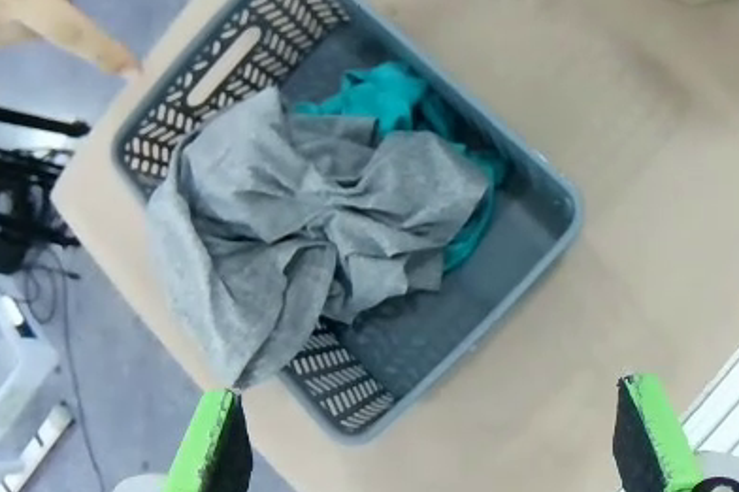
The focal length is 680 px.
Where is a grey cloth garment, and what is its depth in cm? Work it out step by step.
Pixel: (291, 221)
Edge pixels: (166, 286), (441, 141)
Apparent span = sqrt((441 - 166)^2 + (286 - 141)^2) = 311 px
True span: about 21.6 cm
Distance from the camera = focal length * true span / apparent span = 680 * 21.6 / 311 = 47.2 cm
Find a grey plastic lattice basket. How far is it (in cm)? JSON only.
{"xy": [295, 29], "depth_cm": 56.9}
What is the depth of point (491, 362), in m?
0.527
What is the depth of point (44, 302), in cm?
173.4
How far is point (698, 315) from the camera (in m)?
0.487
